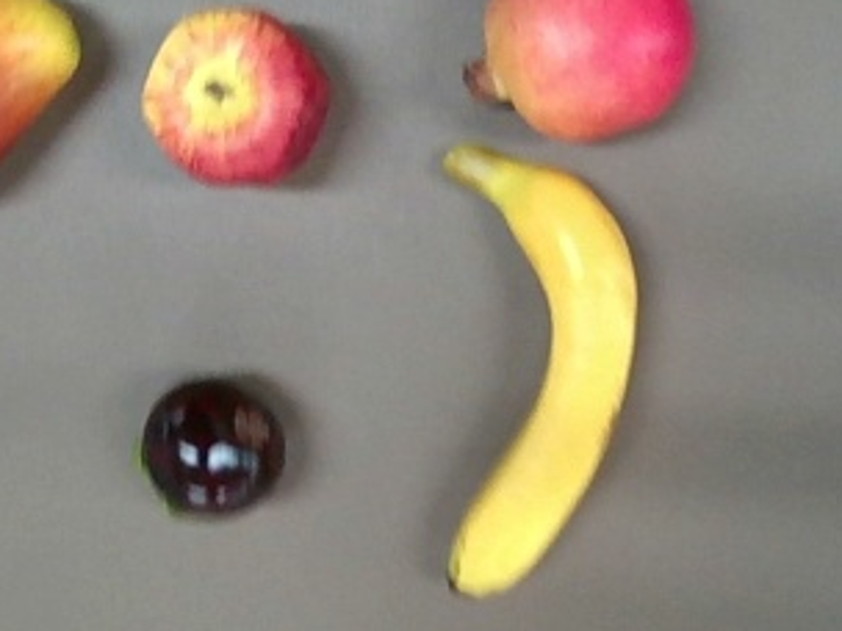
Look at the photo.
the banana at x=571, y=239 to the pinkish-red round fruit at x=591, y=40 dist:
3.2 in
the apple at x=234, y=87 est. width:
2.7 in
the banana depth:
16.8 in
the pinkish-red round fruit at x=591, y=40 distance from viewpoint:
14.9 in
